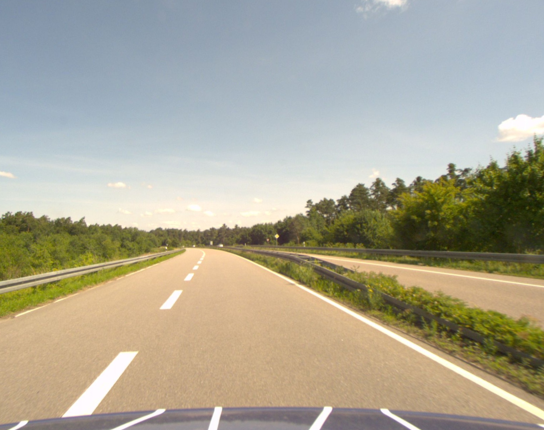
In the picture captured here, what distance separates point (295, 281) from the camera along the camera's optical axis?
12.6 metres

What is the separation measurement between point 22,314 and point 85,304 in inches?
67.8

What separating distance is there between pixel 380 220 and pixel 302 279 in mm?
67804

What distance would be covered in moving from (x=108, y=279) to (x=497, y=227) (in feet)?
61.4

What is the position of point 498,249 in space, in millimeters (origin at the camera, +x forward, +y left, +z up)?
(18418, -11099, -1877)

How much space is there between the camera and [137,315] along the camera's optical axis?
7225mm

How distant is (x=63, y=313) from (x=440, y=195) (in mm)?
22139

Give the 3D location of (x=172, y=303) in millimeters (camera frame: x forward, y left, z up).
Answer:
(8500, 2823, -2465)

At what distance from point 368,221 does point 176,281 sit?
55.9 m

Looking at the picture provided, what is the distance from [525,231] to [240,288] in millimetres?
14065

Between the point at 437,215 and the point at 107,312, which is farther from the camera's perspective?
the point at 437,215

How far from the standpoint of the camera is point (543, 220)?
16245mm

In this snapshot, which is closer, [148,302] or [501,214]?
[148,302]

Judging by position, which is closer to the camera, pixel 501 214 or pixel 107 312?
pixel 107 312

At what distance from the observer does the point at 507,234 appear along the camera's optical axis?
17.2 m

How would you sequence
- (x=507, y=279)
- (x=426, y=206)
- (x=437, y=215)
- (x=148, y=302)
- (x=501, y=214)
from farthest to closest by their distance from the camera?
(x=426, y=206), (x=437, y=215), (x=501, y=214), (x=507, y=279), (x=148, y=302)

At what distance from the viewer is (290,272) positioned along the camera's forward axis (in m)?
14.9

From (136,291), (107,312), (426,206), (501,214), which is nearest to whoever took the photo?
(107,312)

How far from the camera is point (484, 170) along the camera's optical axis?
1843 centimetres

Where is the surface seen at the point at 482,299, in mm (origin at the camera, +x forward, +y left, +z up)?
(8943, -5117, -2149)

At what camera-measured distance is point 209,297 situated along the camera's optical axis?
376 inches

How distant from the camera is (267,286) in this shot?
11825 mm

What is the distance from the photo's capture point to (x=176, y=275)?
16.5 meters
